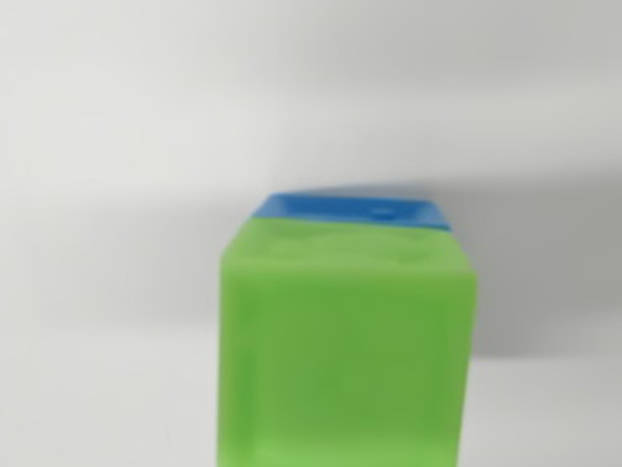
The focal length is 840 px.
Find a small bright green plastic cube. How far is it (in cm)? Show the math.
Location: (345, 308)
Opposite edges: (222, 342), (470, 355)
Size in pixels = sqrt((470 - 222)**2 + (355 - 342)**2) = 248 px
Actual size ~ 5.2 cm
Depth = focal length * actual size / size in pixels = 840 * 5.2 / 248 = 17.6 cm
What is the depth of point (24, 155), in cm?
26.9
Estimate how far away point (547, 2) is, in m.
0.26
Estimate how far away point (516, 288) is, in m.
0.28
